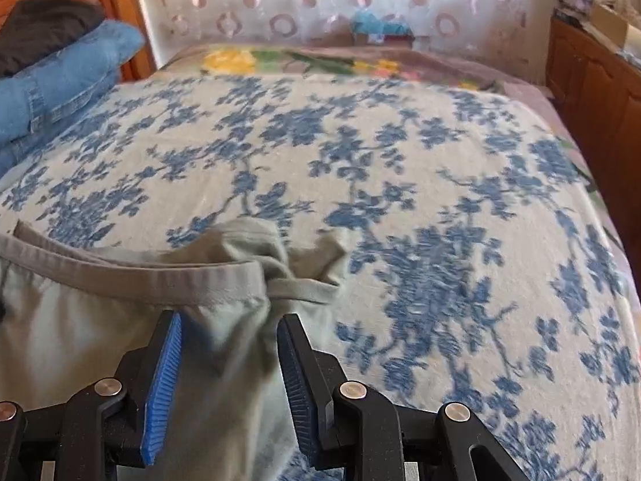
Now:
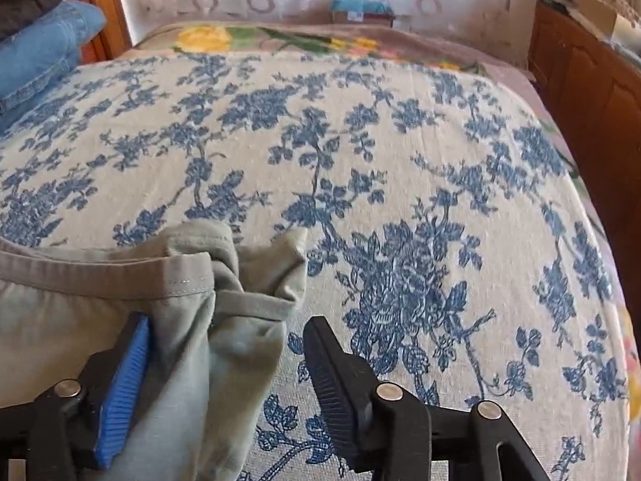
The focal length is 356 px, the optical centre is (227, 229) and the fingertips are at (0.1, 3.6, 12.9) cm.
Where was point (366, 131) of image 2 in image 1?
[395, 147]
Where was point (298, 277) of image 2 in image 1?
[341, 267]
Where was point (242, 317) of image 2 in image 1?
[294, 300]
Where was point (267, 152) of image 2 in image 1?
[307, 166]
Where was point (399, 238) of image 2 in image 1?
[429, 240]
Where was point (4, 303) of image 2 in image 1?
[54, 303]
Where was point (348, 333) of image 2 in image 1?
[388, 322]
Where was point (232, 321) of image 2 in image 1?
[286, 304]
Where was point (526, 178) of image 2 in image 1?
[541, 187]
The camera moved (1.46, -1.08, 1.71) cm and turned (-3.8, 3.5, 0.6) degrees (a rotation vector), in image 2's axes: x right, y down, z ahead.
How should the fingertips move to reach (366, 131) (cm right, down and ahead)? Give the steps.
Same point in image 1: (395, 147)
Lens distortion: too large to triangulate
Depth ≈ 22.0 cm
Right of the camera ≈ 9.4 cm
Down from the camera ≈ -6.6 cm
Offset = (right, down, depth) - fingertips = (9.4, -6.6, 22.0) - (0.1, 3.6, 12.9) = (9.3, -10.2, 9.1) cm
Would closing now pinch that exact spot? no
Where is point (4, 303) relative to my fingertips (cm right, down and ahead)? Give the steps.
Same point in image 1: (54, 303)
Lens distortion: too large to triangulate
Depth ≈ 14.6 cm
Right of the camera ≈ -10.8 cm
Down from the camera ≈ 3.6 cm
Offset = (right, down, depth) - fingertips = (-10.8, 3.6, 14.6) - (0.1, 3.6, 12.9) = (-10.9, 0.0, 1.7) cm
Would closing now pinch that exact spot? no
